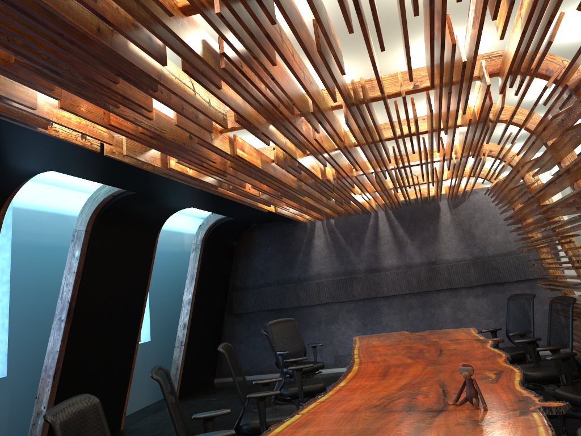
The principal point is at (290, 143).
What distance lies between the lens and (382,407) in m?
3.33

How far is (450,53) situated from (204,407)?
7.22m

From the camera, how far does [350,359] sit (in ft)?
18.4

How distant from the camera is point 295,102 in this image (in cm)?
356

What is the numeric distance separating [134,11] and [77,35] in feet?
1.15

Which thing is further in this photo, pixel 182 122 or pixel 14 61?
pixel 182 122

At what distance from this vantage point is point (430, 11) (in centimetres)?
253

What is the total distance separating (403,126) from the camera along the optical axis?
214 inches

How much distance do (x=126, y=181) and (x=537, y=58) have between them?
14.1 ft

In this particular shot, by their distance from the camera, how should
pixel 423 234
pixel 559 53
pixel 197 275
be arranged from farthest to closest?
1. pixel 423 234
2. pixel 197 275
3. pixel 559 53

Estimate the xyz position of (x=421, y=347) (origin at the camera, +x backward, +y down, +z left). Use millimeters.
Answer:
(-5787, 2376, -1521)

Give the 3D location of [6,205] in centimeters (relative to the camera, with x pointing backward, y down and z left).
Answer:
(-501, 62, 286)

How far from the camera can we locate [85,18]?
234 centimetres

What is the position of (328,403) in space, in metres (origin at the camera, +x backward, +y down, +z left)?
(-3.66, 1.91, -0.28)

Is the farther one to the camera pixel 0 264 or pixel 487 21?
pixel 0 264

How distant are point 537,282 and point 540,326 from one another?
2.47ft

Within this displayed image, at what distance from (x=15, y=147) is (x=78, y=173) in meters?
0.99

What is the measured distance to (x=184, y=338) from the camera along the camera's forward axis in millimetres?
8930

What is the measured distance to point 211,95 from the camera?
12.2 ft

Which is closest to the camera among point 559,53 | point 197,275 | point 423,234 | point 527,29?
point 527,29

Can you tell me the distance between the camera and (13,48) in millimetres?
2439

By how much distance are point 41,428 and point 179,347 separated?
3.33m
